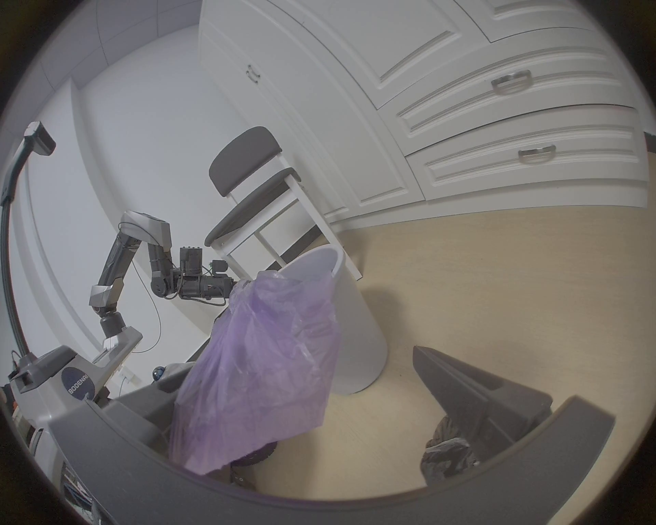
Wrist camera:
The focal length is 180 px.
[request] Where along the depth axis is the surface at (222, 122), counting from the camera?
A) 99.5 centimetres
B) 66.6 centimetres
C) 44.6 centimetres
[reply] A)
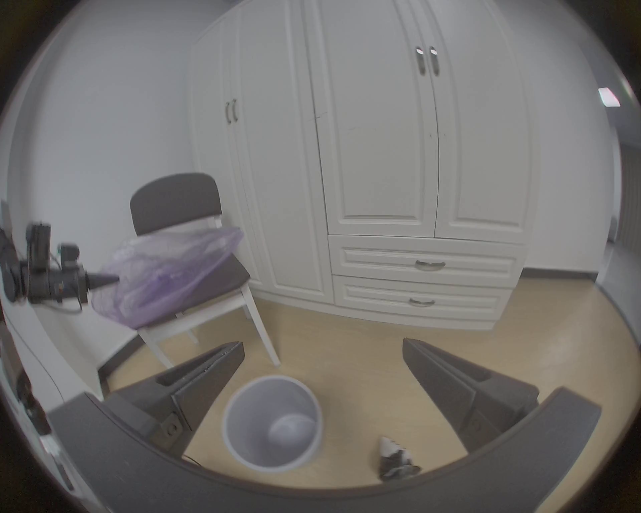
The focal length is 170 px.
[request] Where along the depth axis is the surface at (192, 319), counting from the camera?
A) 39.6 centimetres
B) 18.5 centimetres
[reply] A)
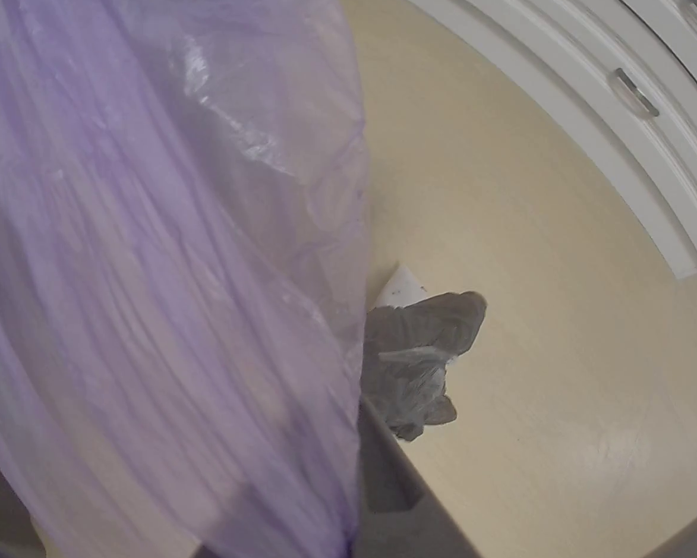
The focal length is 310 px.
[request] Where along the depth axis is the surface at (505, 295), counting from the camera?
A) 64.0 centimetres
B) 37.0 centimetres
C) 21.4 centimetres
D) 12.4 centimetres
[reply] B)
